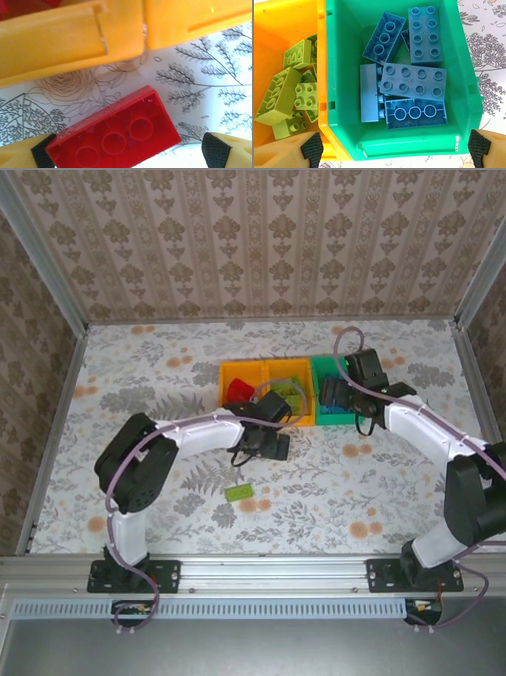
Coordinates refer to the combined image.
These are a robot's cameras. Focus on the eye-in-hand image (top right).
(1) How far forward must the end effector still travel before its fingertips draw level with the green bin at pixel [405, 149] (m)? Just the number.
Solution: 0.047
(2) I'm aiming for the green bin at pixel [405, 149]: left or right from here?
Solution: right
